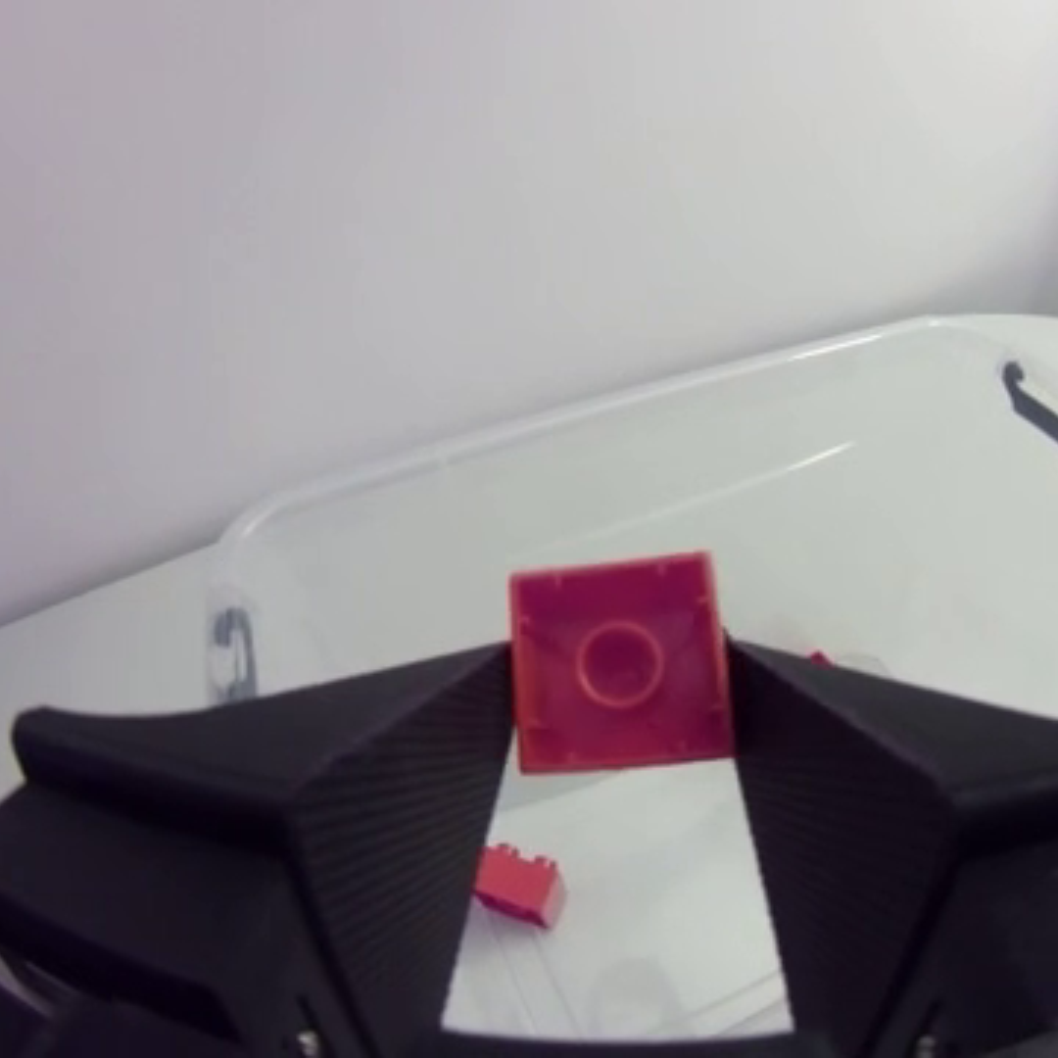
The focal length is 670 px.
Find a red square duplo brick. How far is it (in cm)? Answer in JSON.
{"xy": [618, 636], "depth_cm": 9.8}
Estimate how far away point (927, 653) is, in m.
0.323
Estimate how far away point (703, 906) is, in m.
0.232
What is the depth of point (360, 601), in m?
0.177
